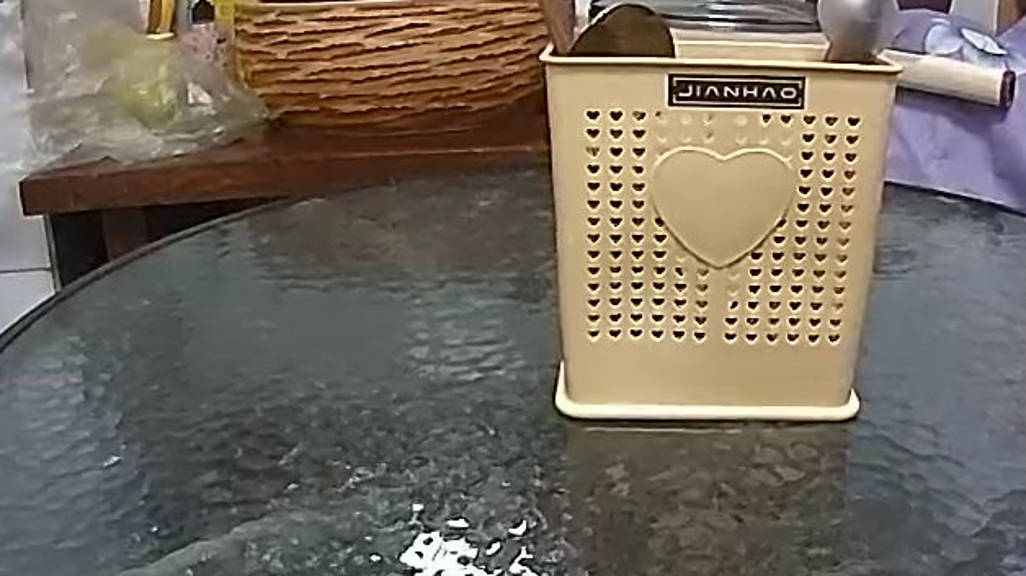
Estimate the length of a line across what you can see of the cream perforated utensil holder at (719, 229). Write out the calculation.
Real size: about 13.1 cm
Edges: (556, 227), (875, 229)
Size in pixels = sqrt((875 - 556)^2 + (229 - 227)^2) = 319 px
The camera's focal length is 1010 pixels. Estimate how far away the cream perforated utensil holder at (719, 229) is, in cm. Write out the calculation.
Distance from the camera = focal length * real size / size in pixels = 1010 * 13.1 / 319 = 41.5 cm
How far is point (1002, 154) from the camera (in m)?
0.927
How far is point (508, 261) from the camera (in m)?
0.644
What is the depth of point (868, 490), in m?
0.382
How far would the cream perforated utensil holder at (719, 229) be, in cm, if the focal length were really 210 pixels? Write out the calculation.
Distance from the camera = focal length * real size / size in pixels = 210 * 13.1 / 319 = 8.6 cm
